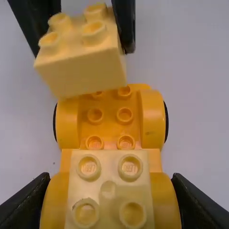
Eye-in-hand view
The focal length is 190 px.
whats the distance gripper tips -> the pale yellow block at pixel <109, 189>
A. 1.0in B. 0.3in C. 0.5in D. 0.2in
A
